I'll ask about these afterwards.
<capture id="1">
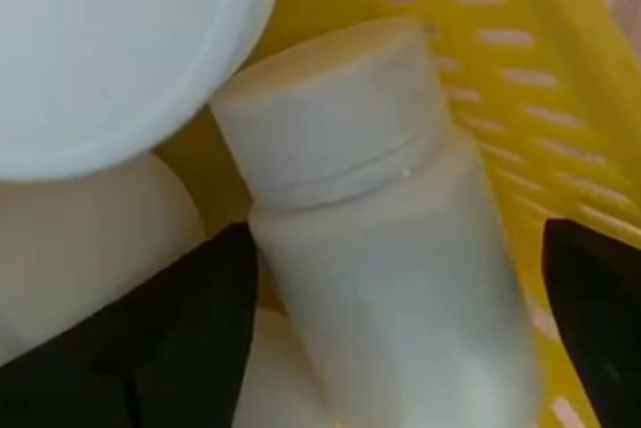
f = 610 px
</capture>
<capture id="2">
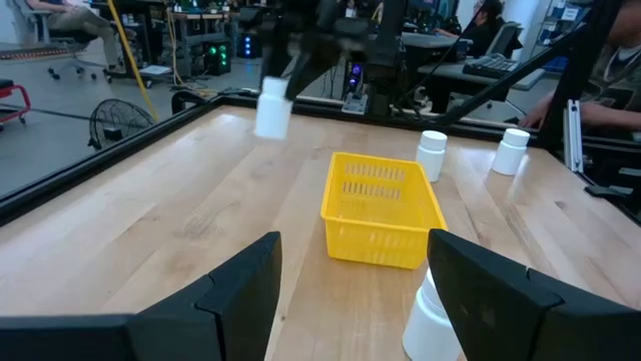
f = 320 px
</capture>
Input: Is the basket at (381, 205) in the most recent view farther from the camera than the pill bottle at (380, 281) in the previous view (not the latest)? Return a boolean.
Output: true
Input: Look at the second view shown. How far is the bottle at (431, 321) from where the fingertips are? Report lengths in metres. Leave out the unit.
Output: 0.143
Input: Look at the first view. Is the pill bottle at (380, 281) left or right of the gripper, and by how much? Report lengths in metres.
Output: 0.004 left
